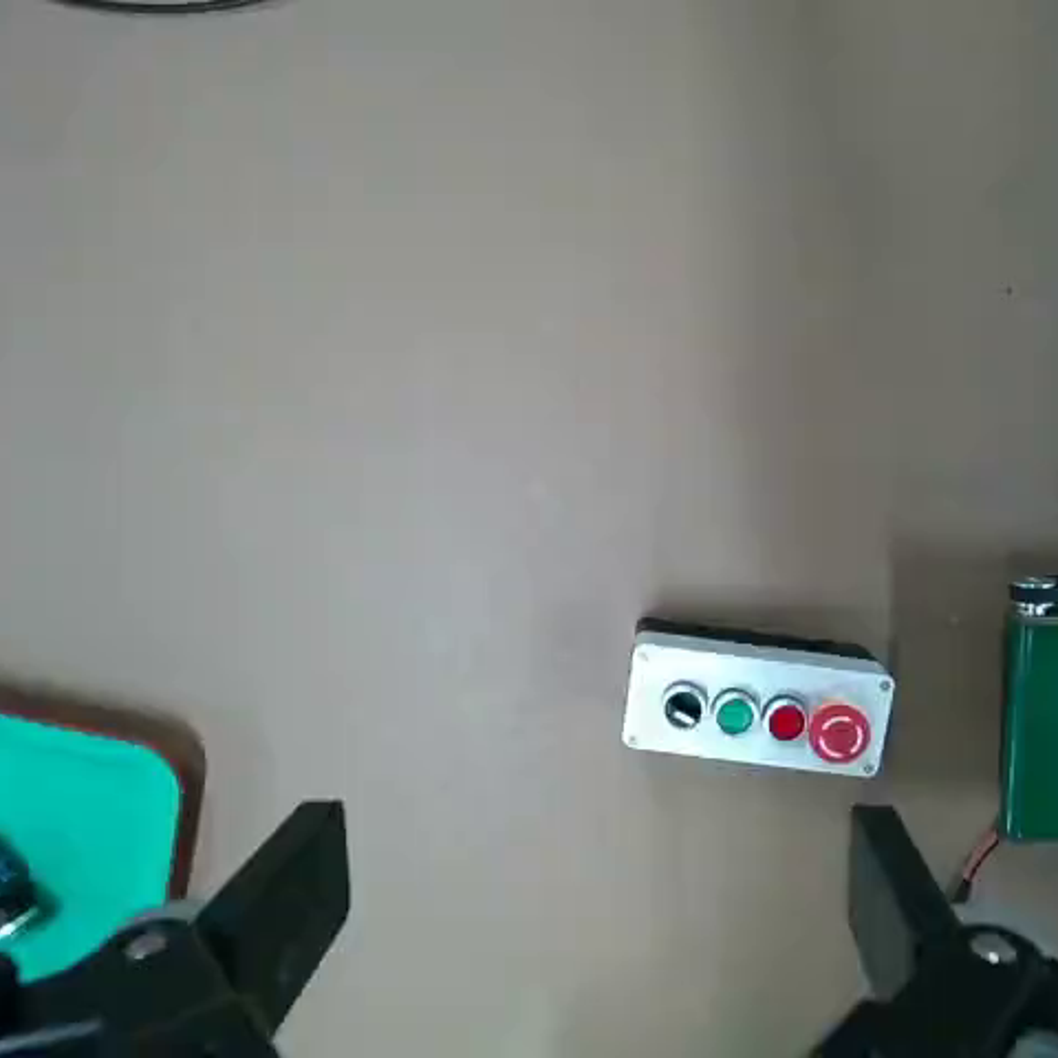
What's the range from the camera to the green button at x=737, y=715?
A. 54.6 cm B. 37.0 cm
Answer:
A
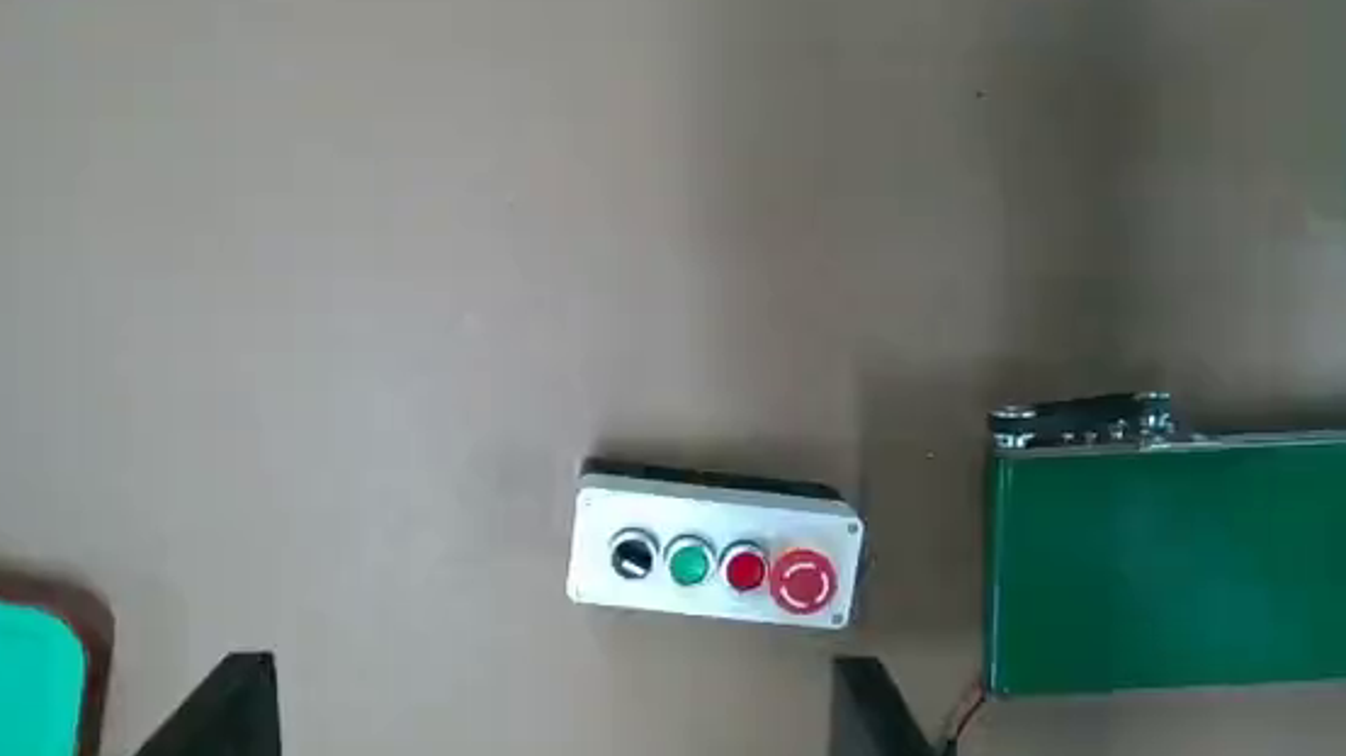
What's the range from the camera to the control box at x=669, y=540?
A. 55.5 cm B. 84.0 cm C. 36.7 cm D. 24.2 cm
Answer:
A
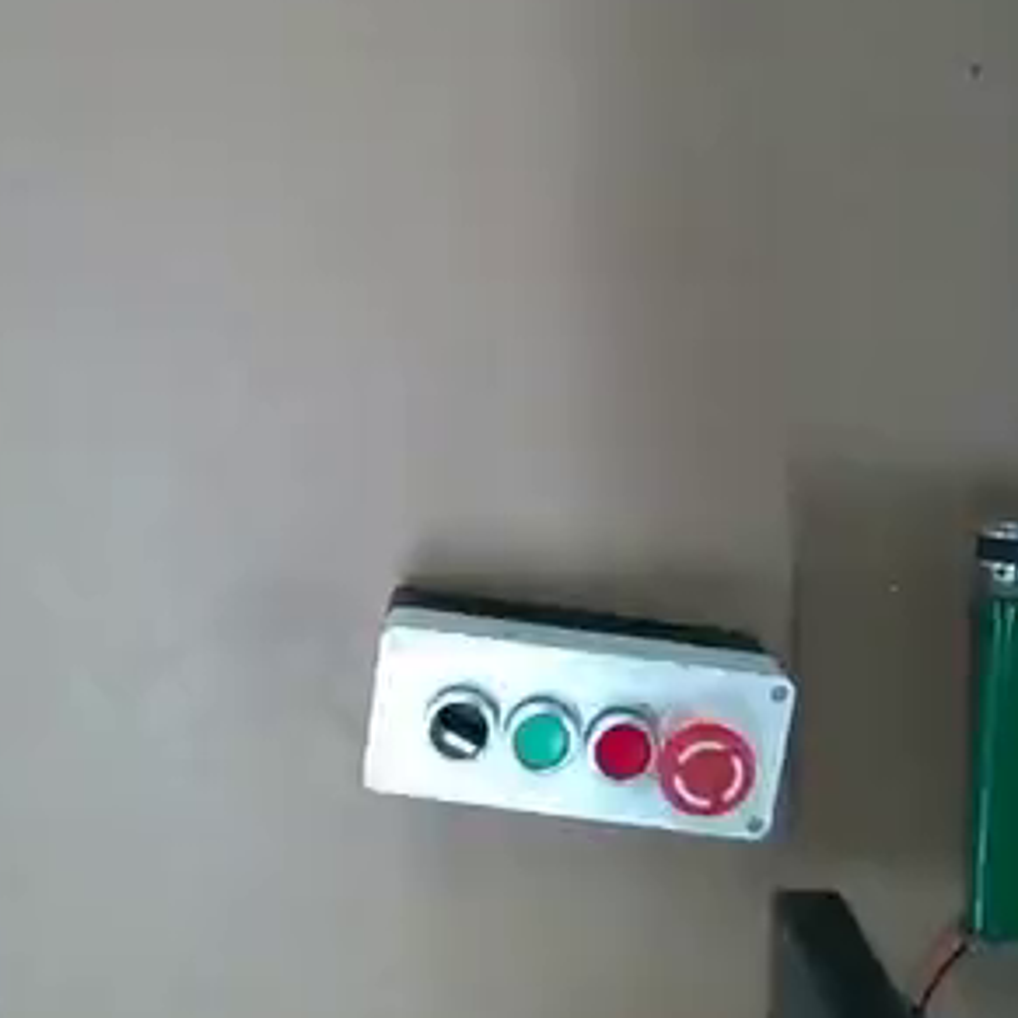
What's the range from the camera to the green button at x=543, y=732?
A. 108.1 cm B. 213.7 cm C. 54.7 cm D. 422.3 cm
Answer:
C
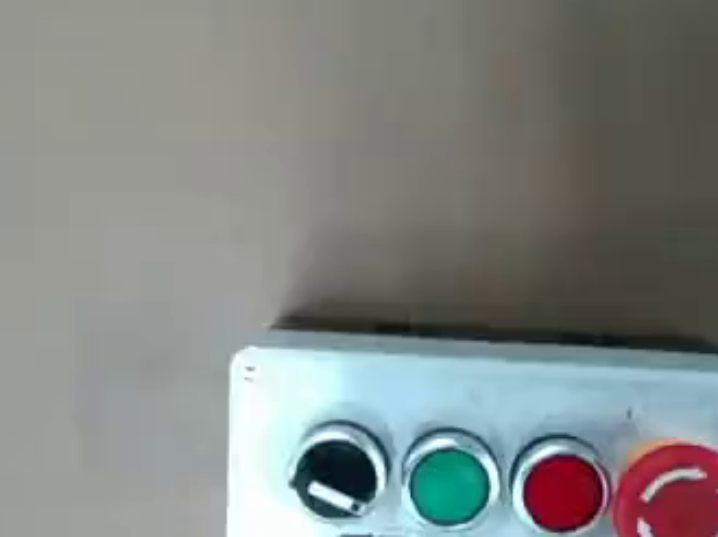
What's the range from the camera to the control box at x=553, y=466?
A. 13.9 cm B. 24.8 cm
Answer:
B
